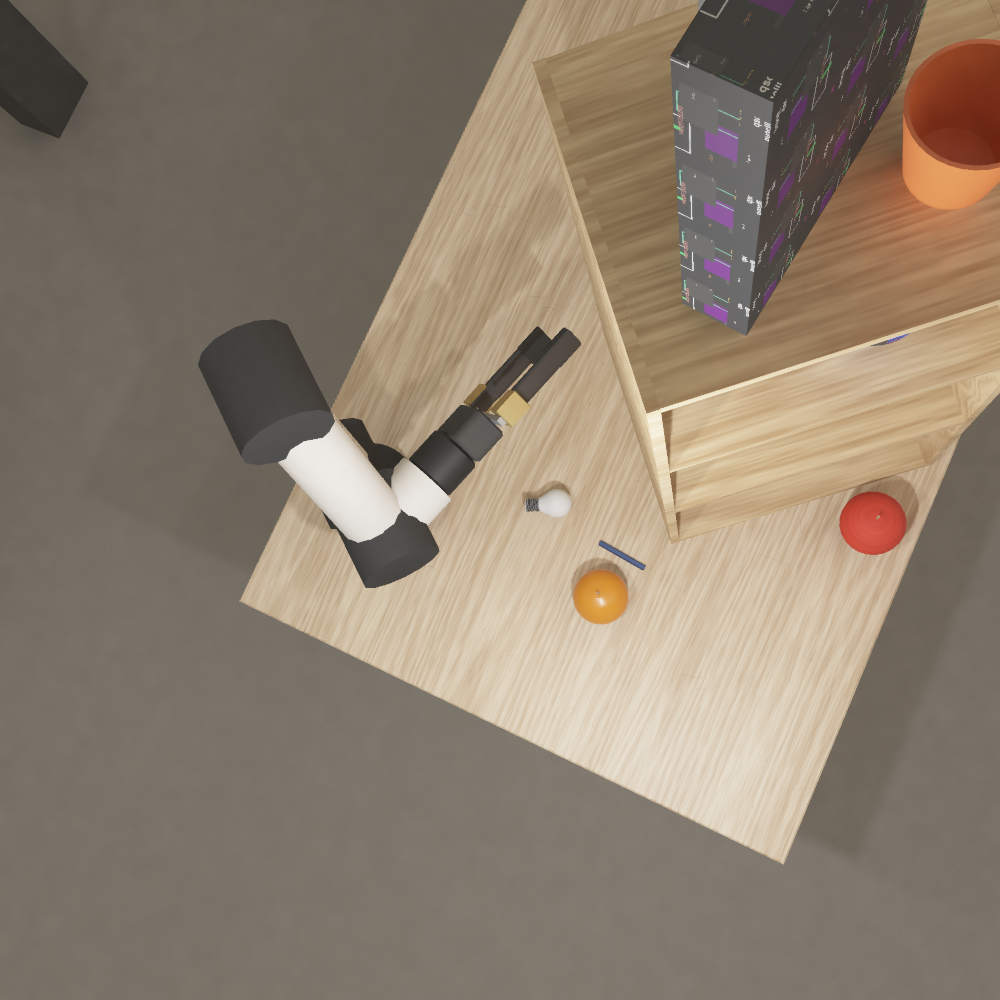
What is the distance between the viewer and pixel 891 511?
1159 millimetres

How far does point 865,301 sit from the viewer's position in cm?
69.1

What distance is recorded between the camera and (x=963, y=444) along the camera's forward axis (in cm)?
202.0

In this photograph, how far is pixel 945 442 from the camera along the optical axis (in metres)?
1.113

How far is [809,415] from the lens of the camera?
2.859 ft

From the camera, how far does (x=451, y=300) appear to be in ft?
4.475

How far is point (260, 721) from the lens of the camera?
2.166 metres

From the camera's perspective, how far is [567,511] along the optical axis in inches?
49.80

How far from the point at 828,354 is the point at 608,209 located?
17.8cm

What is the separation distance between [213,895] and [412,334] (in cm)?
131.8

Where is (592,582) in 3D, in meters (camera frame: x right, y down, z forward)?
(0.103, 0.092, 1.209)

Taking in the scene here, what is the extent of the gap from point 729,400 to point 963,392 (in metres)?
0.274

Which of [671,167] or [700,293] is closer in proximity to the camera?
[700,293]

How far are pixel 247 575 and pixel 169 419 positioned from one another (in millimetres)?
394

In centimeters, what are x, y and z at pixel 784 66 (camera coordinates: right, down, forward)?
(11.4, -17.3, 43.2)

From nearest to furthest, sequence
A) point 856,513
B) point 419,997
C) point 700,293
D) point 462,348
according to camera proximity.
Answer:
point 700,293 < point 856,513 < point 462,348 < point 419,997

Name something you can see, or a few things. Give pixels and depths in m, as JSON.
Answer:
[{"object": "bulb", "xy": [550, 503], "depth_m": 1.258}]

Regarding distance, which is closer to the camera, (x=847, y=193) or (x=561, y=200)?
(x=847, y=193)
